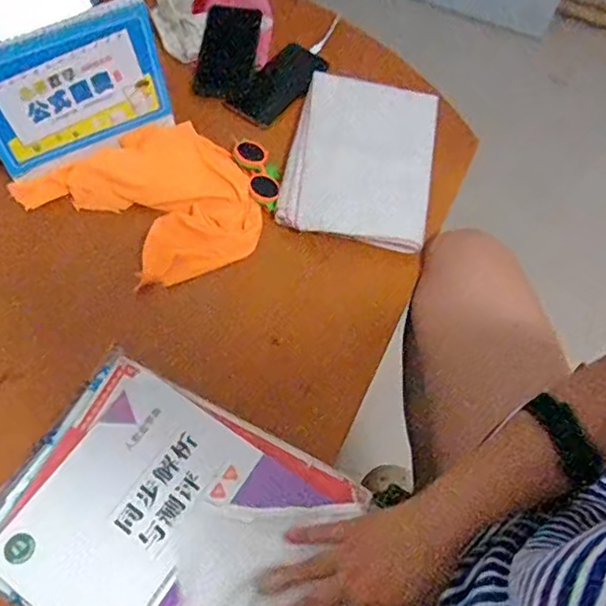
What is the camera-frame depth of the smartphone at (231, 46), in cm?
83.9
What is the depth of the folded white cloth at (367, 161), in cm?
75.1
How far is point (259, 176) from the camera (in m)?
0.728
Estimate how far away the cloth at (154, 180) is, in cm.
70.7
